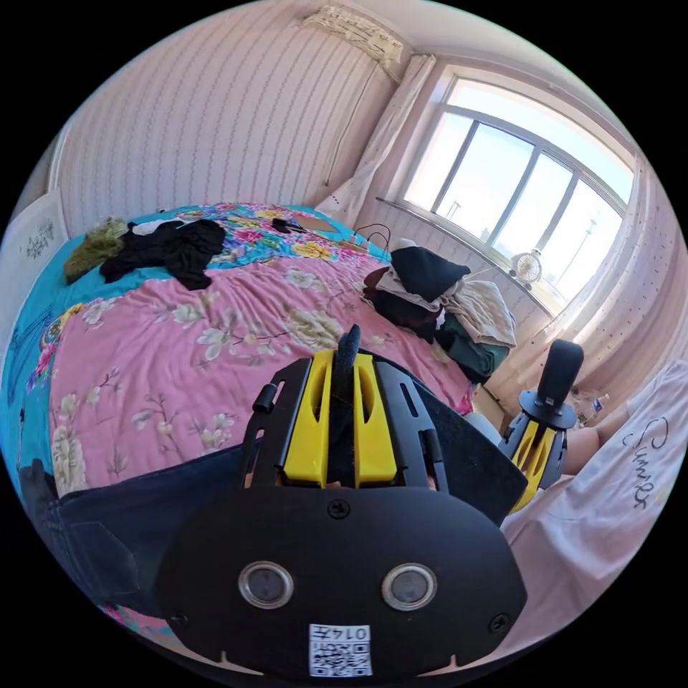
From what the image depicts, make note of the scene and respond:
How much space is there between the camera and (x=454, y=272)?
691mm

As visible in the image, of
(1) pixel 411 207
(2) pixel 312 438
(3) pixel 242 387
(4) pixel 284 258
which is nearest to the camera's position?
(2) pixel 312 438

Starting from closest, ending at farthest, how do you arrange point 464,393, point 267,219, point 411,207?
point 464,393 < point 267,219 < point 411,207

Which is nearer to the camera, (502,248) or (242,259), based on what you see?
(242,259)

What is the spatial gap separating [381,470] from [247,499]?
0.044 meters

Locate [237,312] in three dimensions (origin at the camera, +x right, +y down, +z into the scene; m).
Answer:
(-0.323, -0.112, 0.533)

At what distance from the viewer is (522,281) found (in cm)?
126.1

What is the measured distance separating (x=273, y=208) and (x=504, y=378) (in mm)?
2587

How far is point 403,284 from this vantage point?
73.2 cm

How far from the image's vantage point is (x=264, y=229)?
1.026 meters

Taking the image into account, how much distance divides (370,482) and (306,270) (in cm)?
86.4

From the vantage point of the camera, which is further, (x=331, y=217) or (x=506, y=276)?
(x=331, y=217)

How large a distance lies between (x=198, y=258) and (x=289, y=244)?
502mm

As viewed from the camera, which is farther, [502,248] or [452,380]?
[502,248]

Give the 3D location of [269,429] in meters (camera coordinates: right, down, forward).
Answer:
(-0.031, 0.031, 0.072)

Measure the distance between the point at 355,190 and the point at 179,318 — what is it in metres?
2.060

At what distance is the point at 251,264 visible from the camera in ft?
2.422

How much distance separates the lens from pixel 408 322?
2.478 feet

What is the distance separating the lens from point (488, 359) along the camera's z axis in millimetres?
674

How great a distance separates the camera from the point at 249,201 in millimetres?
1392

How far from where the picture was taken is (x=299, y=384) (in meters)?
0.093

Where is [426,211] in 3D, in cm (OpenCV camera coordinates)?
(79.4, -142.6, 167.3)

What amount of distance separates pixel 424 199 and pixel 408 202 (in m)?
0.177
